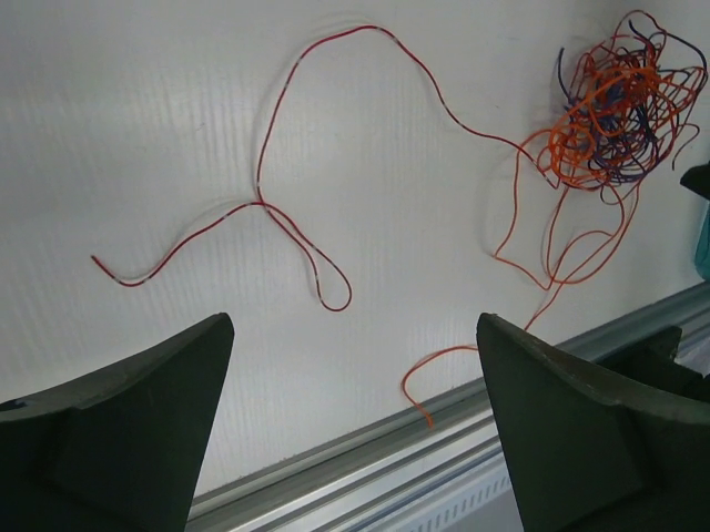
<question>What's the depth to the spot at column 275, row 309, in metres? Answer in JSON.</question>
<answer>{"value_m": 0.258}</answer>
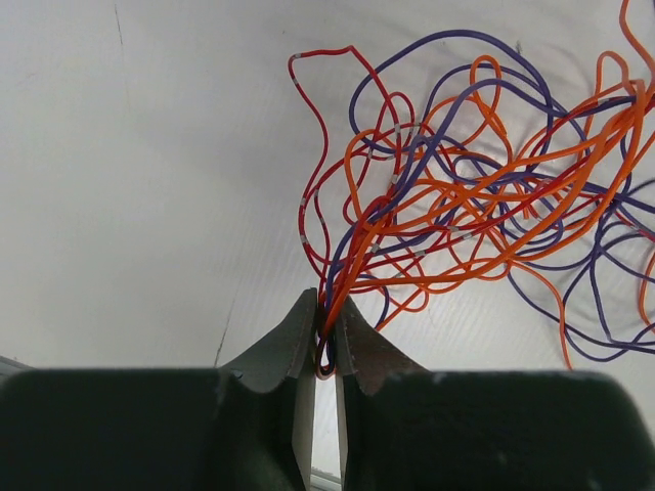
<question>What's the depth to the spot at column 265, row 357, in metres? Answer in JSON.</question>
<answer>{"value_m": 0.083}</answer>
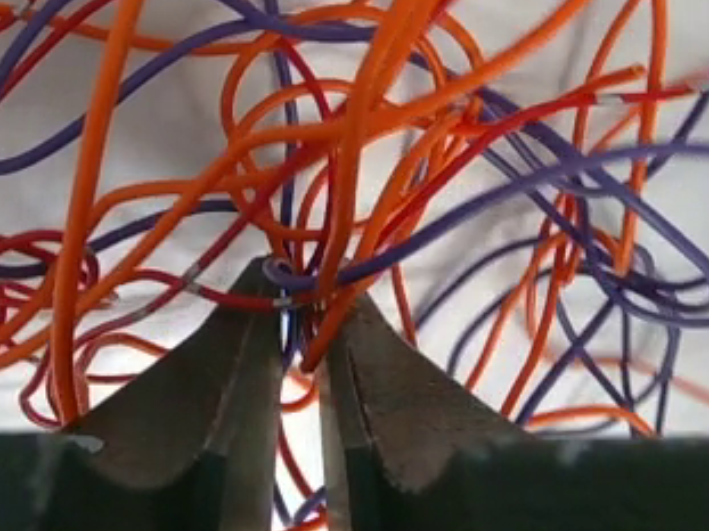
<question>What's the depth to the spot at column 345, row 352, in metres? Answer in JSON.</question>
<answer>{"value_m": 0.106}</answer>
